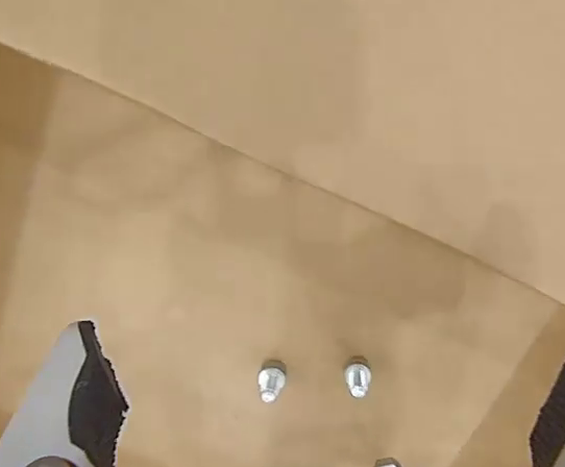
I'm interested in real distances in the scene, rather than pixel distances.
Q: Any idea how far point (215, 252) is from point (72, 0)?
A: 107 mm.
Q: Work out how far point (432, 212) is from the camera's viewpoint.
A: 142 mm.
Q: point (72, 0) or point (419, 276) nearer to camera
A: Point (72, 0).
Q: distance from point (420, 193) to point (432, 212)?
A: 6 mm.
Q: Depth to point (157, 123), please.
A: 211 mm.
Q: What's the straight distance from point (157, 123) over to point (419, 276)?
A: 123 mm.
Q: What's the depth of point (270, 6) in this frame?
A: 144 mm.
